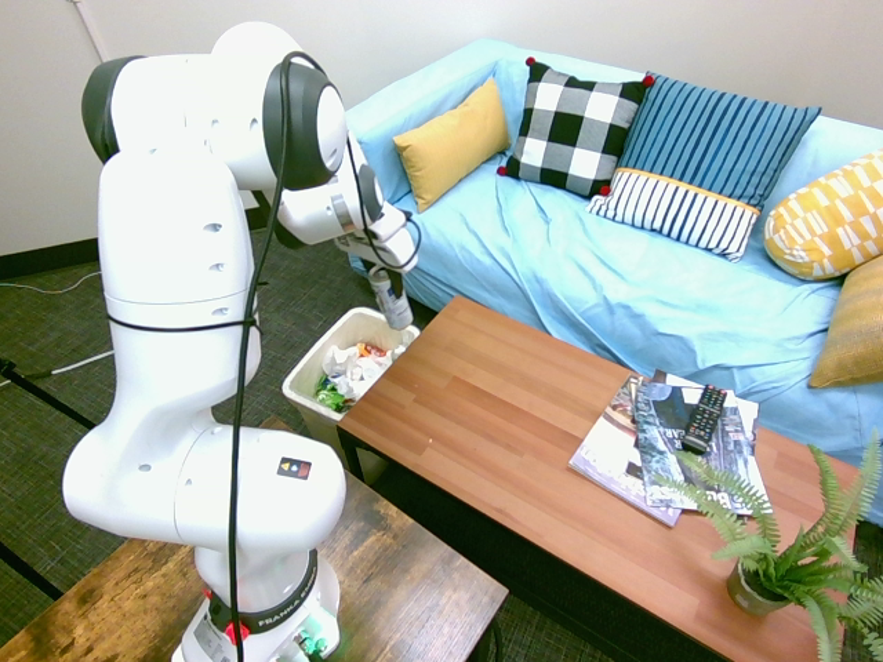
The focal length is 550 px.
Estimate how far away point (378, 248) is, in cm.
100.4
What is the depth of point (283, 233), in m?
0.833
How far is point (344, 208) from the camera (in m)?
0.838
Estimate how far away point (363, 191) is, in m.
0.835
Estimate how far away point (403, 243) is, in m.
0.973
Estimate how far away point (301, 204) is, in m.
0.832
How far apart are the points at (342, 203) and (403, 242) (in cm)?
16.5
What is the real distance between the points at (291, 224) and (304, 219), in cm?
2.3
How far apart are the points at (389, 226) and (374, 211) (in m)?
0.094
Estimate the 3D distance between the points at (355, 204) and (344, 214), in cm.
2.3
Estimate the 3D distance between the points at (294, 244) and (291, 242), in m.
0.008
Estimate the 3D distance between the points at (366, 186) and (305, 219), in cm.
10.6
